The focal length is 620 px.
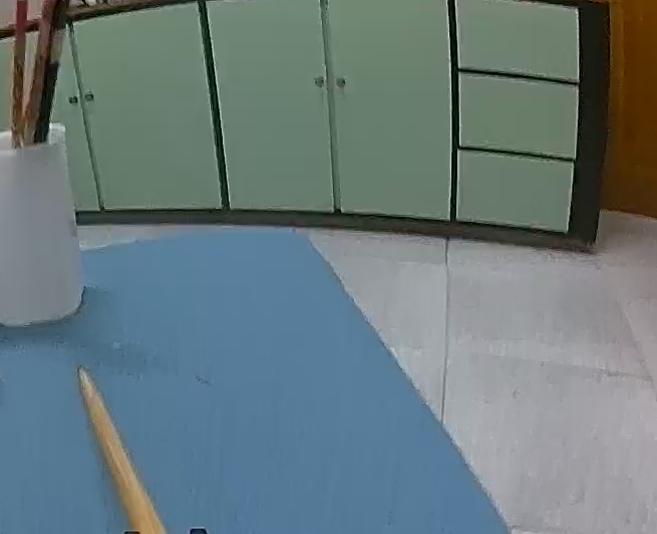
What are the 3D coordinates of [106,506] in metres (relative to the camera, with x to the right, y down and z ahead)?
(-0.090, 0.098, 0.228)

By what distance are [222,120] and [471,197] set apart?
0.809 metres

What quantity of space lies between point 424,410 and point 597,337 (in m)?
1.279

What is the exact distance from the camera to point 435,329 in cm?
142.3

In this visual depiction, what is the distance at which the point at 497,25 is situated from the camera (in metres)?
1.658

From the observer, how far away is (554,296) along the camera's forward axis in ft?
5.280

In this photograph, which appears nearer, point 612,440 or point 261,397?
point 261,397

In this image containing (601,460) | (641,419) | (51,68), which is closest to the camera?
(51,68)

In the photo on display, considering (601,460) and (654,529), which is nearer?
(654,529)

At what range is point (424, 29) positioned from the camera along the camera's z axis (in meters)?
1.704

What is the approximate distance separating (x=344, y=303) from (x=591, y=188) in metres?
1.636

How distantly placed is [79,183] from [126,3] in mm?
692

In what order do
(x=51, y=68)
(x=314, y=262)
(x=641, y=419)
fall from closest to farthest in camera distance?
(x=51, y=68), (x=314, y=262), (x=641, y=419)

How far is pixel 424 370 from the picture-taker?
4.150ft

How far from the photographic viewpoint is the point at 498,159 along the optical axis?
1.820 meters

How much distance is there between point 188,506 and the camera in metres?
0.230

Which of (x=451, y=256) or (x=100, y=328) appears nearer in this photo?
(x=100, y=328)

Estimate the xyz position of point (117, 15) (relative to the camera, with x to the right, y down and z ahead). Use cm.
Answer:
(-62.2, -84.6, 181.8)

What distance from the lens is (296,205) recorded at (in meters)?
2.007

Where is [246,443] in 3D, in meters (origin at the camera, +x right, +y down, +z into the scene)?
(-0.036, 0.079, 0.269)

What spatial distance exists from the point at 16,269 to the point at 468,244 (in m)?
1.689

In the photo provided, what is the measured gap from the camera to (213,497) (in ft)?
0.774

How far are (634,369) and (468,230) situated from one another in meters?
0.768
